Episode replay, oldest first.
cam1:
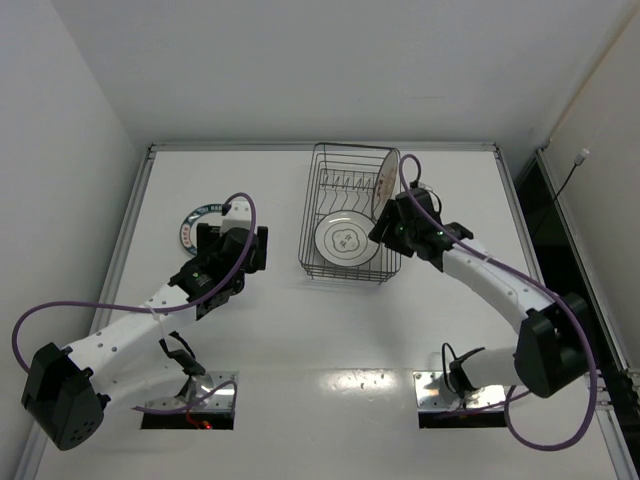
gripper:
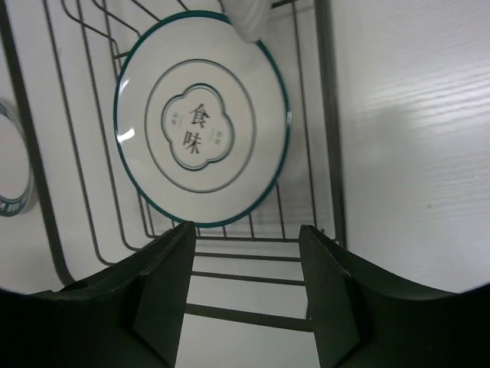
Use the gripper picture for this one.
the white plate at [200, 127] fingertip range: 175mm
